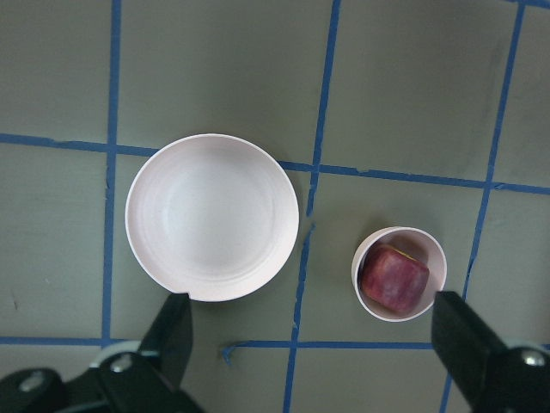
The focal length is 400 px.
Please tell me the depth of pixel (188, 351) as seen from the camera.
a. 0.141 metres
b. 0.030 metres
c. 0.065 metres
a.
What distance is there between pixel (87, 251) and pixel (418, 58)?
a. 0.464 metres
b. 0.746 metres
a.
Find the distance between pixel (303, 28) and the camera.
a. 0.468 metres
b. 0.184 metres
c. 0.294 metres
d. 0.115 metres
a.
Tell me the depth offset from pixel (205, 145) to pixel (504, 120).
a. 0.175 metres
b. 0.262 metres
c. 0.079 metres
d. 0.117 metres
c.
